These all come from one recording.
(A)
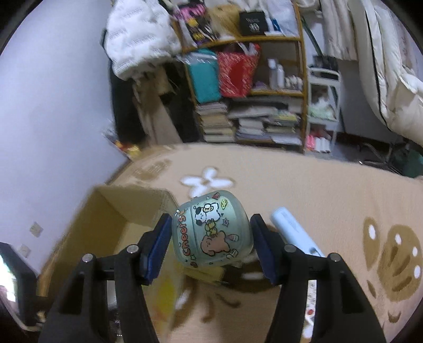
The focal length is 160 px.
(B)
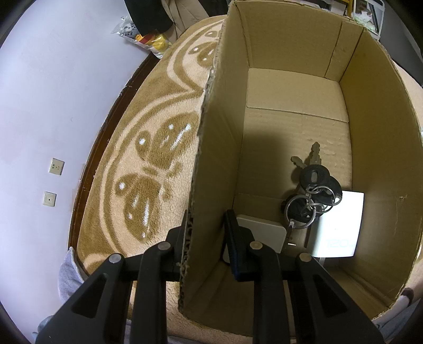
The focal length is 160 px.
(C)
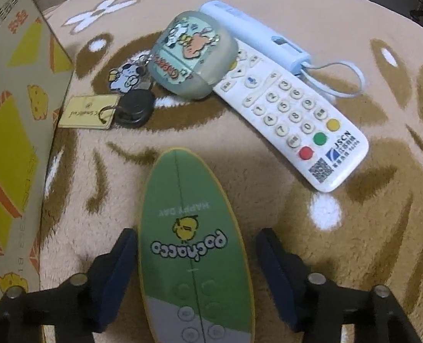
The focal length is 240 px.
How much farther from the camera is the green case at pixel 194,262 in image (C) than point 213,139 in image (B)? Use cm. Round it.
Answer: 2 cm.
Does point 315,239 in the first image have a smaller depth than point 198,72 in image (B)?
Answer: Yes.
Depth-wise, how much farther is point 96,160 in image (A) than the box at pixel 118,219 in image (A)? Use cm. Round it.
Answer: 70 cm.
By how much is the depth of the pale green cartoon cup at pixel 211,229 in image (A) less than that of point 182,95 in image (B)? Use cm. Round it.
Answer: 14 cm.
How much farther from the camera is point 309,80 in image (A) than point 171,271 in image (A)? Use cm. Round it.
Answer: 46 cm.
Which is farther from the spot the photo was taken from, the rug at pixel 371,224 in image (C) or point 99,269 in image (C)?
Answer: The rug at pixel 371,224 in image (C).
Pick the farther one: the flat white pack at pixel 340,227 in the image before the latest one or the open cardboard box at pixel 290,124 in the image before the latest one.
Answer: The open cardboard box.
